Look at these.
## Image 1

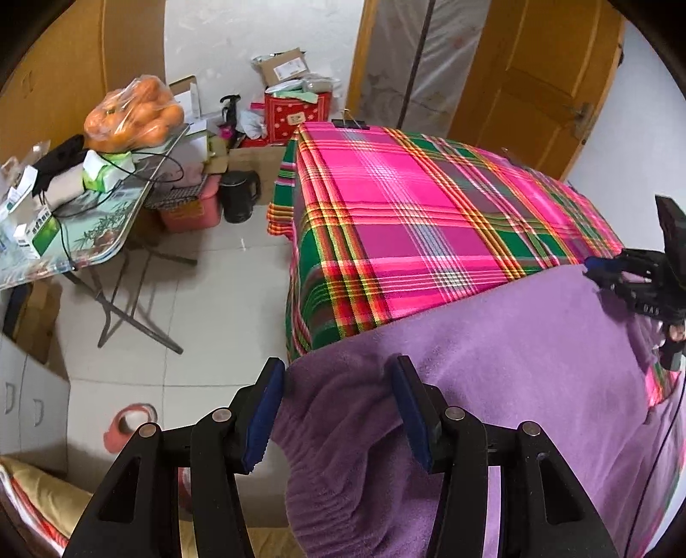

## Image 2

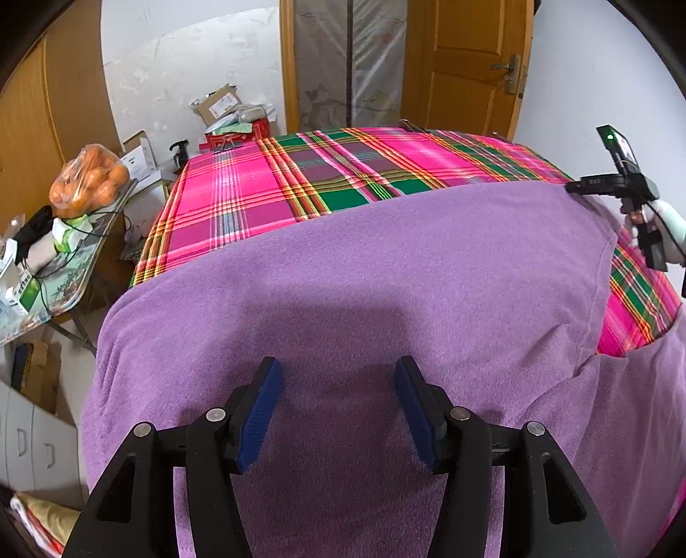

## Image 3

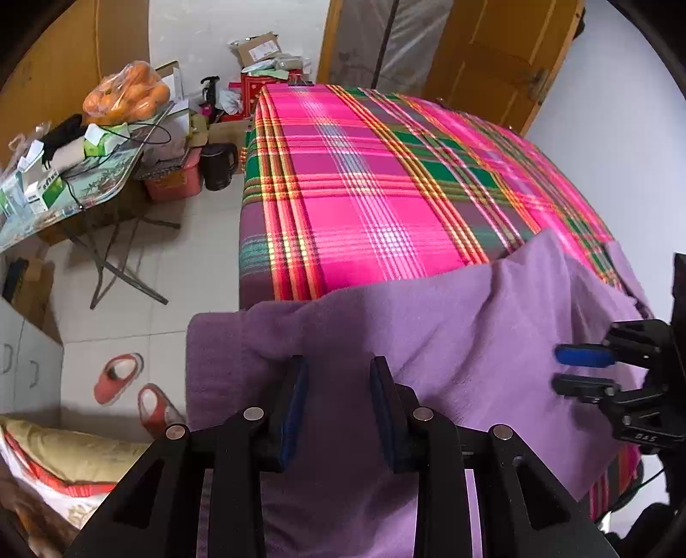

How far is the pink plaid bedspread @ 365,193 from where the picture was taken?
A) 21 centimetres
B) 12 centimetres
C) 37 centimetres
A
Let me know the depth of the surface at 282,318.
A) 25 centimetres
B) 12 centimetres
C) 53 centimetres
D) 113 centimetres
B
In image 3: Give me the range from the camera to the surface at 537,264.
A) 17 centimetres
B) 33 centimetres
A
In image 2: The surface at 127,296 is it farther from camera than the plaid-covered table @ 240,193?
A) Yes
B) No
B
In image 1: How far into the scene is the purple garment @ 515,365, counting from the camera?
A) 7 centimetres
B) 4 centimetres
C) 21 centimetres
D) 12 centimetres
D
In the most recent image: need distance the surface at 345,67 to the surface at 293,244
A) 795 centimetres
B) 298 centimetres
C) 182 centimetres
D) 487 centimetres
C
